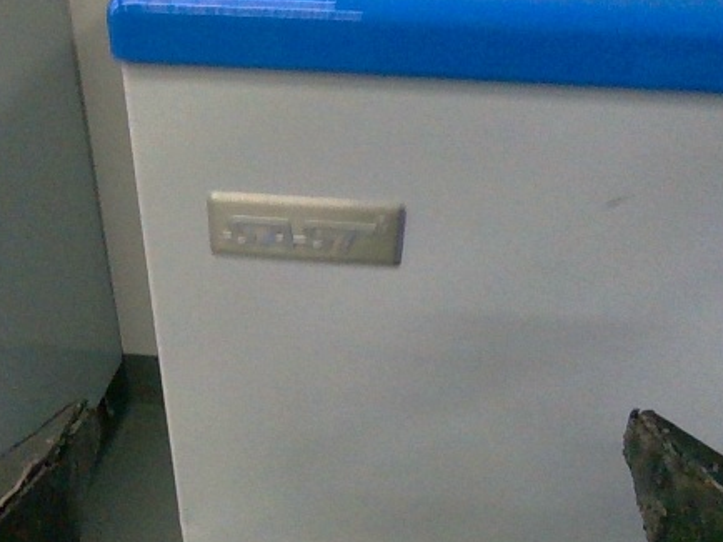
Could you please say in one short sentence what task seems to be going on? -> The open gripper is facing a pale upright panel, but the exact task isn't clear.
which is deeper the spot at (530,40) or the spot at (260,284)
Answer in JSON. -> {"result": "spot at (260,284)"}
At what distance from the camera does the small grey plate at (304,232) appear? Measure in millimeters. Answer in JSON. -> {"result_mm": 246}
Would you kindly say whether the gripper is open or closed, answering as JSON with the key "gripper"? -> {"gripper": "open"}
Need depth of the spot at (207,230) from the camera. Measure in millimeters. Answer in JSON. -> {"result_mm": 246}
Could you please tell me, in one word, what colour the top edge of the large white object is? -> Blue
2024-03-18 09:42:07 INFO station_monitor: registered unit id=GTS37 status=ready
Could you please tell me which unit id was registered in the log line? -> The unit id is GTS37.
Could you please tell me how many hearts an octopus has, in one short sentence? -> An octopus has three hearts.
